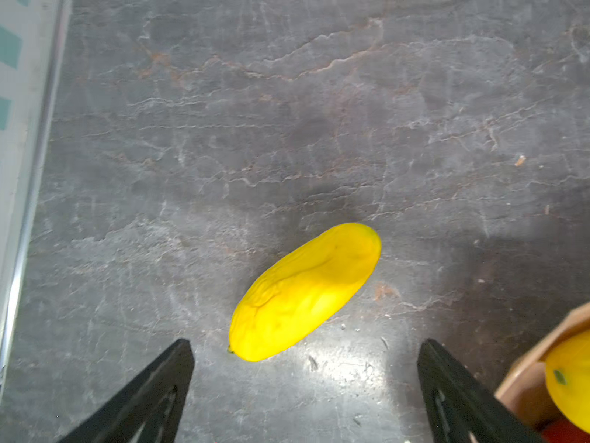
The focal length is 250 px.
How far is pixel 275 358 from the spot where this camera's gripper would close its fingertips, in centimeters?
12.2

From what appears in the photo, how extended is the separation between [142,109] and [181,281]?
14.0 cm

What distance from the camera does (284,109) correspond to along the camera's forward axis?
19.9cm

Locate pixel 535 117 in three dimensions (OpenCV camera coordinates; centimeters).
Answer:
(18.3, -7.4, 18.0)

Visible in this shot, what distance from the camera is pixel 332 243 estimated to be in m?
0.158

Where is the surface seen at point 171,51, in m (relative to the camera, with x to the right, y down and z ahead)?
(-0.104, -0.134, 0.209)

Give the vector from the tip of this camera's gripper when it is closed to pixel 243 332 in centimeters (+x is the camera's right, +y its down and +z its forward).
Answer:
(-3.5, 1.9, 6.8)

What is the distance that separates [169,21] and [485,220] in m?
0.298

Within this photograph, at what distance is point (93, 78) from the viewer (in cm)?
21.6

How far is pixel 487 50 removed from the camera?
0.182m

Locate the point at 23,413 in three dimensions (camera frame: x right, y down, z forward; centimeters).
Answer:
(-23.3, 15.4, 22.6)

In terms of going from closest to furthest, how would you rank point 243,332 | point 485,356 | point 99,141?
1. point 243,332
2. point 485,356
3. point 99,141

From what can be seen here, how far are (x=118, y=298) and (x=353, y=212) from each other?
0.683 ft

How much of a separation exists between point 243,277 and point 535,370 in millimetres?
216

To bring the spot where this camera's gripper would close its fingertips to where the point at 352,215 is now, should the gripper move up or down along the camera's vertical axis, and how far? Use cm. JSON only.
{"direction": "up", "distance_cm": 5.3}

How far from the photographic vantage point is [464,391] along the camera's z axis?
0.069 meters

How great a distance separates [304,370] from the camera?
0.200 m

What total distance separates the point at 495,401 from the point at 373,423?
16.6 centimetres

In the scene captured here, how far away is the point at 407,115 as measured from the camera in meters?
0.189

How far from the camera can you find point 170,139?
0.688ft

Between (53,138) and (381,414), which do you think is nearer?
(381,414)

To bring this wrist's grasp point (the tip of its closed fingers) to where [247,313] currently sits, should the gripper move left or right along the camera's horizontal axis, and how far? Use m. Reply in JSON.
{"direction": "left", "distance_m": 0.033}

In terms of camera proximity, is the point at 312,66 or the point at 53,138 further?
the point at 53,138

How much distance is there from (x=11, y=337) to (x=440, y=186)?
0.380 m

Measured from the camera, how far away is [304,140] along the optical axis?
198mm

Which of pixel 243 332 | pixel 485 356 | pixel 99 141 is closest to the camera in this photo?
pixel 243 332

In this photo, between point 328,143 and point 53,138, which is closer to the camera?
point 328,143
